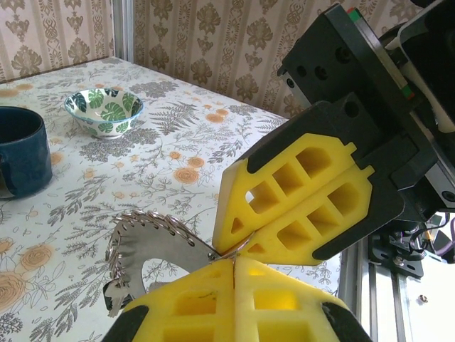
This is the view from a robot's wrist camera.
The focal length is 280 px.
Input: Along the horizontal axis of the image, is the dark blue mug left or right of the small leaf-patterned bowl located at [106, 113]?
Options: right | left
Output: left
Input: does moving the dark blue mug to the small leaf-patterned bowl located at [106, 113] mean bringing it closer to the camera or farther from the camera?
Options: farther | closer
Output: farther
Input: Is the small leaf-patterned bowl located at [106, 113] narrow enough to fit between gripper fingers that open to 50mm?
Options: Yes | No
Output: No
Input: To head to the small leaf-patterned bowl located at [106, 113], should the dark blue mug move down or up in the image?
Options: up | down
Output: up
